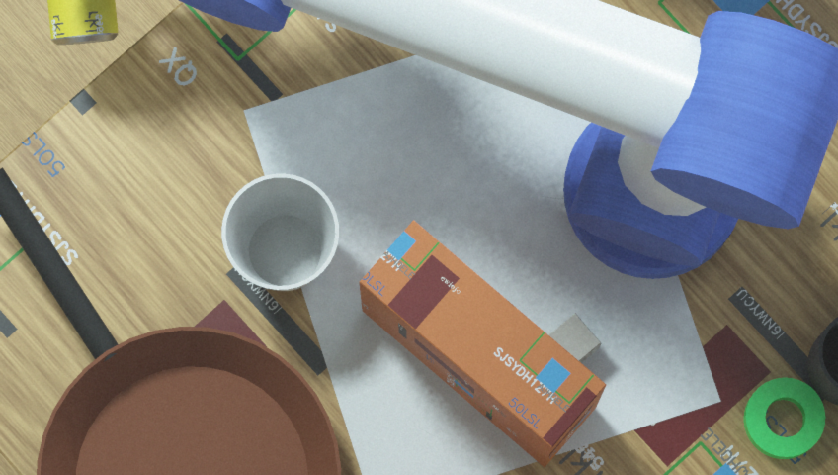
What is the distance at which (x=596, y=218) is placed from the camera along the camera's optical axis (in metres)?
2.764

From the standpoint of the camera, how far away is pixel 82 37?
2.818 m

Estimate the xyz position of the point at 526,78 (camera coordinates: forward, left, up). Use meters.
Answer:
(2.554, -0.076, 0.113)

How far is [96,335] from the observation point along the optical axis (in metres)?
2.836

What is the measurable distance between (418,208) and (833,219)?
1.100ft

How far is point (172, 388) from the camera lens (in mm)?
2873

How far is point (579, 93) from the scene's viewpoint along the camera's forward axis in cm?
253.3

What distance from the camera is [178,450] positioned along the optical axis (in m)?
2.865

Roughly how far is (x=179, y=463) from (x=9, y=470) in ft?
2.117

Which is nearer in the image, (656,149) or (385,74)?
(656,149)

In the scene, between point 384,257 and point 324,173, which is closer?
point 384,257

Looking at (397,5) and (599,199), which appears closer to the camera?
(397,5)

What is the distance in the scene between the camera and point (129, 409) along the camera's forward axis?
287.1 cm

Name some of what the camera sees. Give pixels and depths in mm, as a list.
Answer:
- cup (280,232): 2893 mm

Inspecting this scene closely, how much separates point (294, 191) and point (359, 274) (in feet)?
0.338

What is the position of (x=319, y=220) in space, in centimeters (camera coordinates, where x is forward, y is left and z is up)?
(285.4, 7.9, 1.4)

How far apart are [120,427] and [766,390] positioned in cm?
51.6

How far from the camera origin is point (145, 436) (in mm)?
2867
